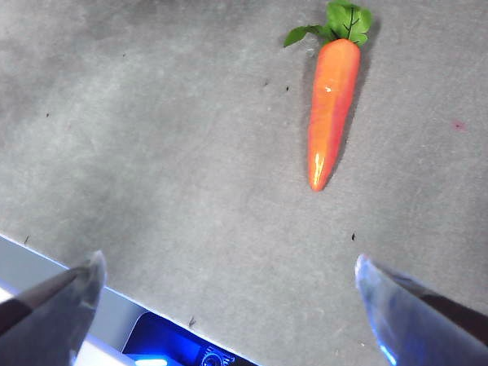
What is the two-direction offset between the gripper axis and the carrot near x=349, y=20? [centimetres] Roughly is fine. right by 11 centimetres / up by 10 centimetres
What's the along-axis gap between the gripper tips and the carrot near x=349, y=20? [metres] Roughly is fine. 0.27 metres
